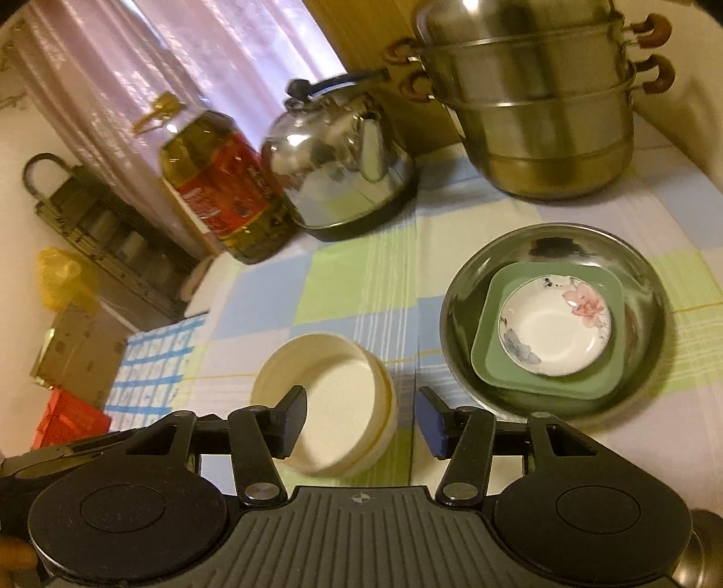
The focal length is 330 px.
Input: How far do you reckon the spot at <382, 458> is from the spot at <260, 274> (feet)?
Output: Estimated: 1.3 feet.
Input: Estimate depth: the spot at <334, 220>. In feet, please.
Output: I'd estimate 1.6 feet.
Input: is the spot at <382, 458> more distant from the lens than the spot at <100, 369>
Output: no
Input: Tell me the distance from the viewpoint to the spot at <243, 120>. In feet, please.
Output: The spot at <243, 120> sits about 4.5 feet away.
Input: The spot at <334, 220> is how far from the spot at <243, 120> (feet)?
Output: Straight line: 4.2 feet.
